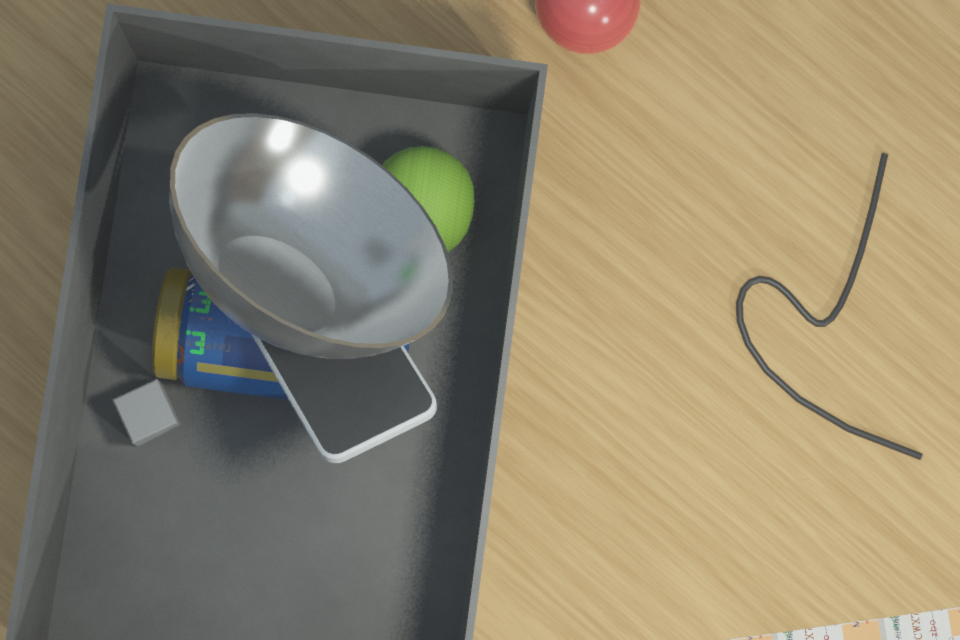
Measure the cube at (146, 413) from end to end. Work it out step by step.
Physical span ≈ 3.2 cm
Edge pixels: (136, 389), (157, 436)
Span in pixels = sqrt((157 - 136)^2 + (436 - 389)^2) = 51 px
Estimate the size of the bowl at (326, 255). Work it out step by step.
Physical span ≈ 17.3 cm
Edge pixels: (173, 160), (437, 323)
Span in pixels = sqrt((437 - 173)^2 + (323 - 160)^2) = 310 px
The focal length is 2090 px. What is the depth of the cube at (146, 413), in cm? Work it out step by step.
Distance = focal length * physical span / span in pixels = 2090 * 3.2 / 51 = 131.1 cm
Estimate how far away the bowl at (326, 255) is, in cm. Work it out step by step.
Distance = focal length * physical span / span in pixels = 2090 * 17.3 / 310 = 116.6 cm
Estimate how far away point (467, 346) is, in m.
1.320
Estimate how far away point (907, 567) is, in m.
1.316
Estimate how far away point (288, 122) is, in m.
1.230
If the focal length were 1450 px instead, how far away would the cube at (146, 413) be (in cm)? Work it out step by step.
Distance = focal length * physical span / span in pixels = 1450 * 3.2 / 51 = 91.0 cm
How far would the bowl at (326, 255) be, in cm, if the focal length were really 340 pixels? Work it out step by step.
Distance = focal length * physical span / span in pixels = 340 * 17.3 / 310 = 19.0 cm
